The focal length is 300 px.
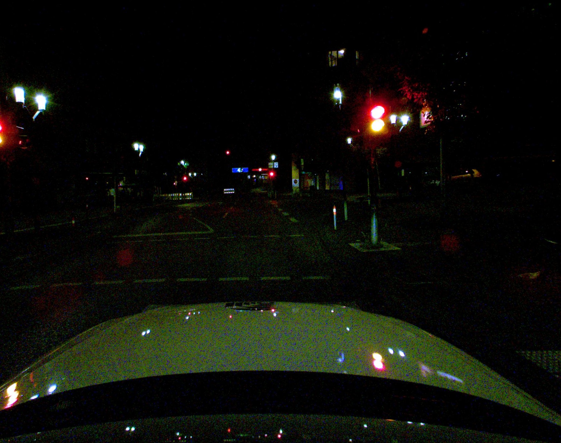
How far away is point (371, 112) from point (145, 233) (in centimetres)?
823

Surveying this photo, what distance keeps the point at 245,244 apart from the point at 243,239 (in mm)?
841

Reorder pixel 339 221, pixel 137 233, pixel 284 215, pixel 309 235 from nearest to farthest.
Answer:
pixel 309 235, pixel 137 233, pixel 339 221, pixel 284 215

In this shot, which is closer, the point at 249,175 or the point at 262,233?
the point at 262,233

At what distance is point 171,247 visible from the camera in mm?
7719

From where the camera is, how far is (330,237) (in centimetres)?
872

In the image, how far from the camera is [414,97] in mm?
5094

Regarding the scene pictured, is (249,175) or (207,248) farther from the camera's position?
(249,175)

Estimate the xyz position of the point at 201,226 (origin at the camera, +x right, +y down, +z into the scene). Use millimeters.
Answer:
(-3204, 202, 12016)

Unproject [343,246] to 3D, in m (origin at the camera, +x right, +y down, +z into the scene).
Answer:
(1.44, 0.58, 7.50)

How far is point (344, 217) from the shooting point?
12.3m

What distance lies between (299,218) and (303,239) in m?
5.19

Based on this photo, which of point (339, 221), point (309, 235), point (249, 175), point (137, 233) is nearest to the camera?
point (309, 235)

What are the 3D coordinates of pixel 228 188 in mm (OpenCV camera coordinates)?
(-10424, -6370, 59236)

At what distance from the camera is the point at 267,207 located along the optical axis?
2121cm

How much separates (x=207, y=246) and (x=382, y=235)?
468 centimetres

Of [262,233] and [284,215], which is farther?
[284,215]

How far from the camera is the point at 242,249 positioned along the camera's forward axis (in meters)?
7.39

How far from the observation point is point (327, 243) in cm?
799

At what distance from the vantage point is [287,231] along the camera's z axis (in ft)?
32.8

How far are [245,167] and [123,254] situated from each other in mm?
55574

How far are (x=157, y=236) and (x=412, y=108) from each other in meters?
7.98

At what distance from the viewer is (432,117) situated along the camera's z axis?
5027 mm
